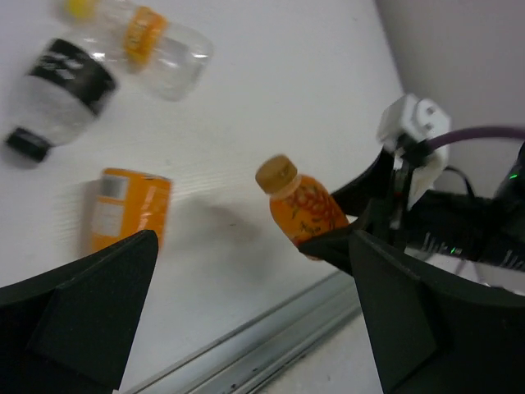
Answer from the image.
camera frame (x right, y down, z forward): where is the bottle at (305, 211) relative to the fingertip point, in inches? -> (1.8, -0.3, 6.4)
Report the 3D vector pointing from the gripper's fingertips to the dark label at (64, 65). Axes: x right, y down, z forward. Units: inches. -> (-6.4, -5.2, 4.7)
